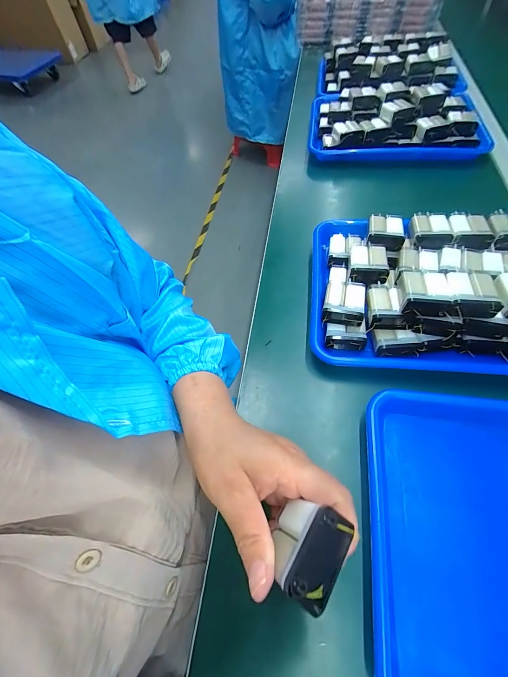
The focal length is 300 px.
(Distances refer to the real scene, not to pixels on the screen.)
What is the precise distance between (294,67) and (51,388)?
209.4cm

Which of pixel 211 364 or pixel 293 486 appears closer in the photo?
pixel 293 486

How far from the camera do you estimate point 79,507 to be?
0.547 feet

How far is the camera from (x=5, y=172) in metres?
0.170

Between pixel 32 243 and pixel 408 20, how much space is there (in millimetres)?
1389

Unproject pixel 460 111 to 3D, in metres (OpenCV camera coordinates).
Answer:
(0.407, -0.444, 0.574)

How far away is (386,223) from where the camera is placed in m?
0.427

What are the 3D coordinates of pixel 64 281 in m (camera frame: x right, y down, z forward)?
(-0.122, -0.036, 0.191)

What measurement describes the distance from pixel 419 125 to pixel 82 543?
0.789 m

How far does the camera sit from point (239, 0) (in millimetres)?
1558

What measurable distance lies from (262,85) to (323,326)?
2.006 meters

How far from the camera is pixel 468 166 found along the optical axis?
1.806 ft

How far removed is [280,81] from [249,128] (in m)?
0.351

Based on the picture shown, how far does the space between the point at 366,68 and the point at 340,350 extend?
743 millimetres

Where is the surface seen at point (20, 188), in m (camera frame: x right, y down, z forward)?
(-0.137, -0.088, 0.174)

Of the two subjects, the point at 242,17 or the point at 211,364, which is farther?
the point at 242,17

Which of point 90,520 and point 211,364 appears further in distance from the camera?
point 211,364

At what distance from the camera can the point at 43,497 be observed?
15.0 centimetres

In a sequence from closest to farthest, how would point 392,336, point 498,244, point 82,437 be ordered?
point 82,437
point 392,336
point 498,244

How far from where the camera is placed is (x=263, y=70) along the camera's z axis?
1664 mm

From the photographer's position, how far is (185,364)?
28.3 cm

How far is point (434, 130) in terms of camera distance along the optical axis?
0.555 meters

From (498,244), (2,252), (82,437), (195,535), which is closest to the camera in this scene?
(2,252)
